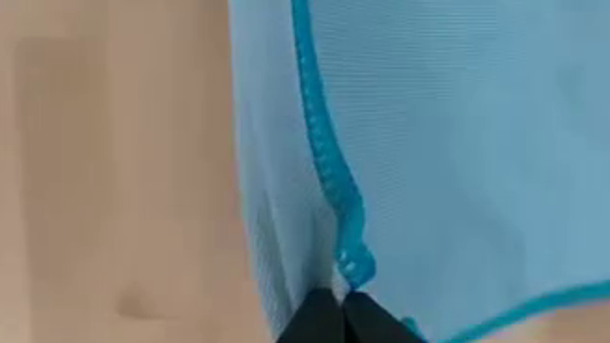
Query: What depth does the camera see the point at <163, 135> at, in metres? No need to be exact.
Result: 0.27
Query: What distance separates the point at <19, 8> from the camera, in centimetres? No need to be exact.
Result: 27
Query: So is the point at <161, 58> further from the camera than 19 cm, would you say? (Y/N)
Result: Y
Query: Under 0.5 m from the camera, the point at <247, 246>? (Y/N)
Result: Y
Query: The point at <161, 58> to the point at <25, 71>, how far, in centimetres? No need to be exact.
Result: 6
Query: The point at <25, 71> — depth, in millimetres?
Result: 274
